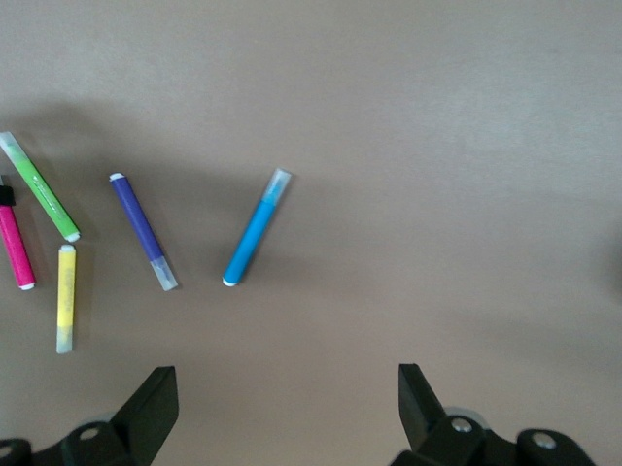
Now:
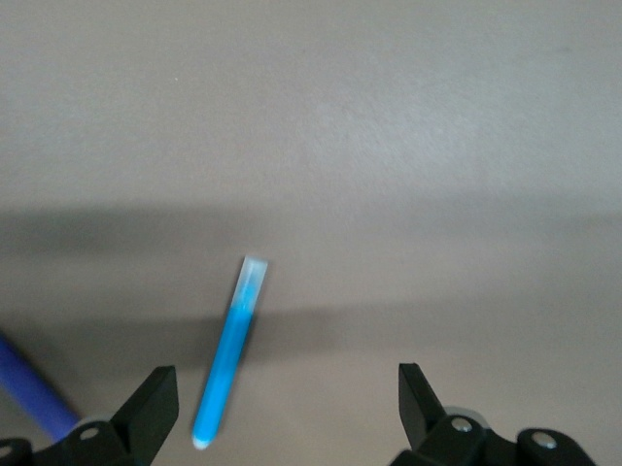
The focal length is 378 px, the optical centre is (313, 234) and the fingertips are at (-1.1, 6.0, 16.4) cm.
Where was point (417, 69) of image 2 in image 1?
[424, 53]
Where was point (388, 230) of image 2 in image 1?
[382, 170]
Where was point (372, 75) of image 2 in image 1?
[389, 54]
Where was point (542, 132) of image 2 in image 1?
[520, 116]
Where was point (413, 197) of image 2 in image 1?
[405, 149]
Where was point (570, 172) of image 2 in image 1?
[537, 152]
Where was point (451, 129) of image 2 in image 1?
[442, 103]
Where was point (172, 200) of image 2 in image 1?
[237, 120]
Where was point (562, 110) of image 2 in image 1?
[541, 100]
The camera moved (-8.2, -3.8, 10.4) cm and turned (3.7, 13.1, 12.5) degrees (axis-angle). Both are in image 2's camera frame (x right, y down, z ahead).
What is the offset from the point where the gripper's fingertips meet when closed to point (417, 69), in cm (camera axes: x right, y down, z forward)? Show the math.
In image 1: (424, 53)
Lens distortion: small
Corrected for the turn = (424, 53) rotated by (-3.7, -13.1, -12.5) degrees = (297, 77)
Disparity in x = 297 - 417 = -120 px
Pixels from centre = 297 - 313 = -16 px
Depth = (focal length * move right - pixels from centre * move ahead) / disparity = (378 * (-8.2) - (-16) * 10.4) / (-120) = (-3099.6 - (-166.4)) / (-120) = -2933.2 / (-120) = 24.4 cm
Right of the camera: about 6.8 cm
Down from the camera: about -10.8 cm
Offset = (right, down, depth) - fingertips = (6.8, -10.8, 24.4) - (-1.1, 6.0, 16.4) = (7.9, -16.8, 8.0) cm
Is that point where the fingertips would close? no
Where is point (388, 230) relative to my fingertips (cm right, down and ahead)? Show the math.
In image 1: (382, 170)
Lens distortion: small
Corrected for the turn = (382, 170) rotated by (-3.7, -13.1, -12.5) degrees = (283, 192)
Disparity in x = 283 - 388 = -105 px
Pixels from centre = 283 - 313 = -30 px
Depth = (focal length * move right - pixels from centre * move ahead) / disparity = (378 * (-8.2) - (-30) * 10.4) / (-105) = (-3099.6 - (-312)) / (-105) = -2787.6 / (-105) = 26.5 cm
Right of the camera = (x - centre x) * depth / focal length = (388 - 313) * 26.5 / 378 = 5.3 cm
Down from the camera = (y - centre y) * depth / focal length = (230 - 234) * 26.5 / 378 = -0.3 cm
Offset = (right, down, depth) - fingertips = (5.3, -0.3, 26.5) - (-1.1, 6.0, 16.4) = (6.4, -6.3, 10.1) cm
Is that point where the fingertips would close? no
